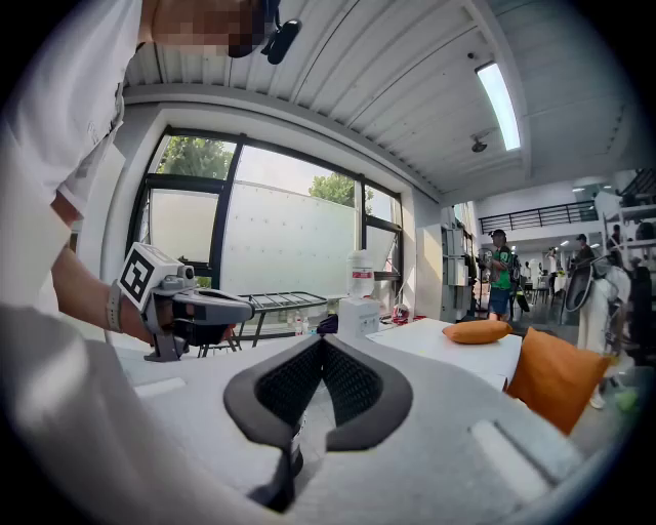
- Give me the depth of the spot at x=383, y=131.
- 1.53 m
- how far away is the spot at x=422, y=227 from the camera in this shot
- 2.28 m
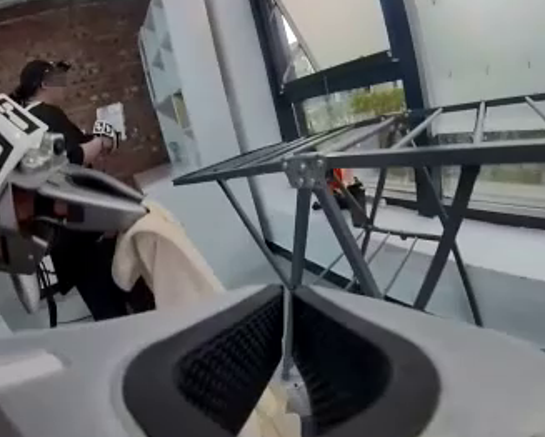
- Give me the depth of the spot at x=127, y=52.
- 1.72 m
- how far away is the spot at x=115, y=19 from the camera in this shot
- 1.56 m
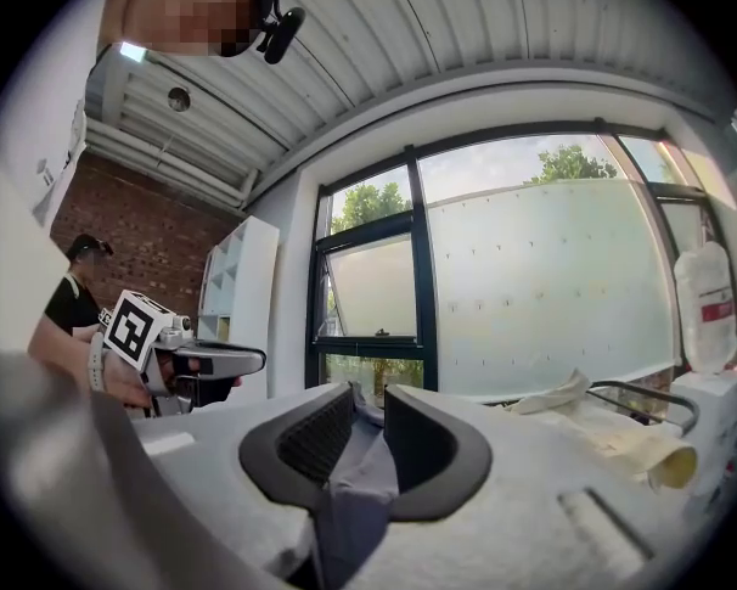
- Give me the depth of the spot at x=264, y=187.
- 1.67 m
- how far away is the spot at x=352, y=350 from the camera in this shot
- 1.18 m
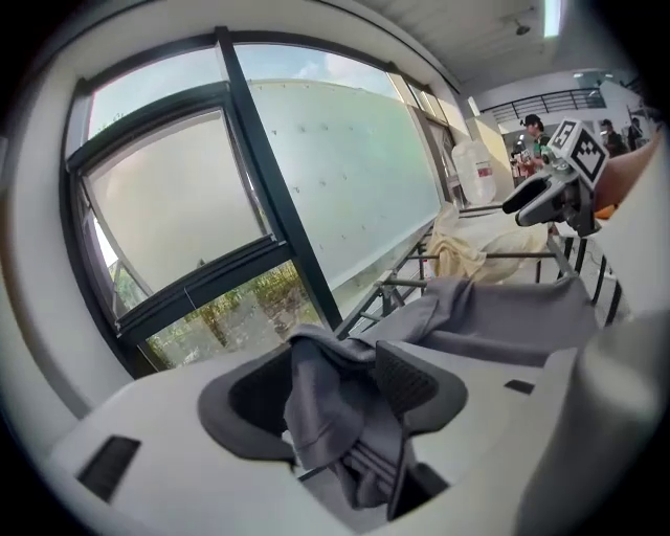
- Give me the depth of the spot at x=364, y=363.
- 0.15 m
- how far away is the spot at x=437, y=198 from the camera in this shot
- 1.39 m
